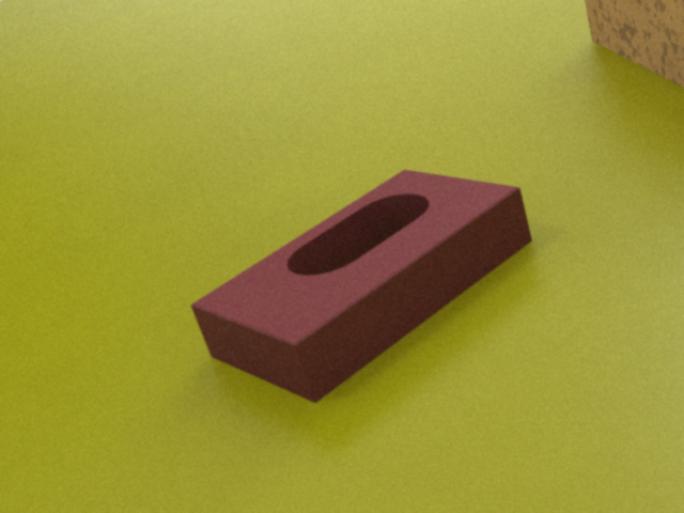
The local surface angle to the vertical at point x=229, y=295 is 90°.
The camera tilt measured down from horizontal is 25°.
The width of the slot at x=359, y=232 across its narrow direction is 2.4 cm.
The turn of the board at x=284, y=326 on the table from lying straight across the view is 41°.
